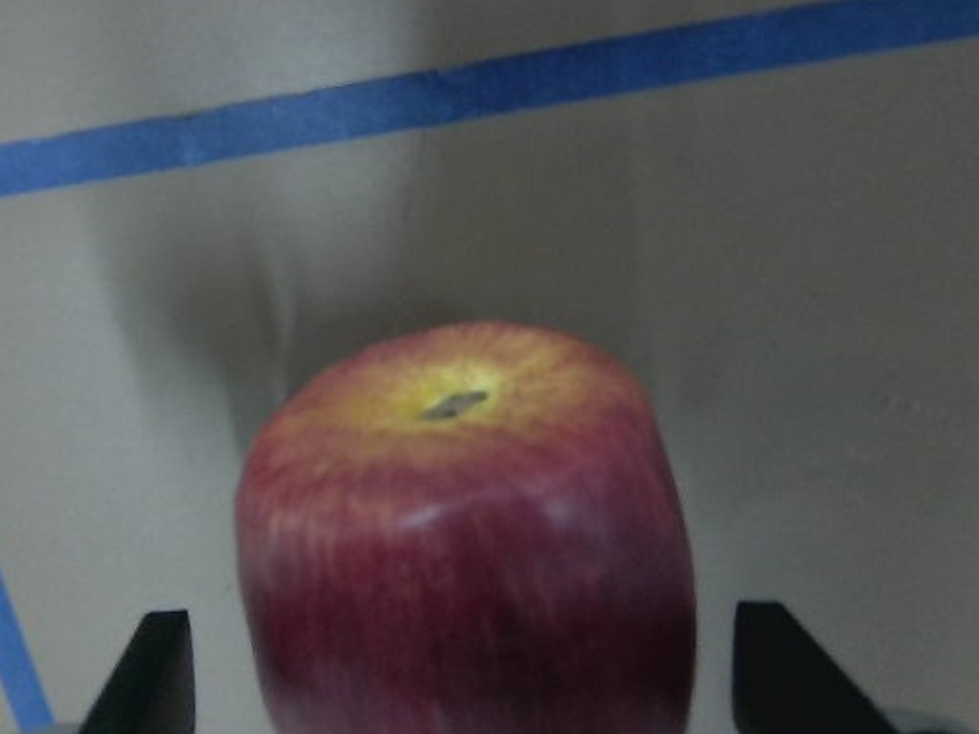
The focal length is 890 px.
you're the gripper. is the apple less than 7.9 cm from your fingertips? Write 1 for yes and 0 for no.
1
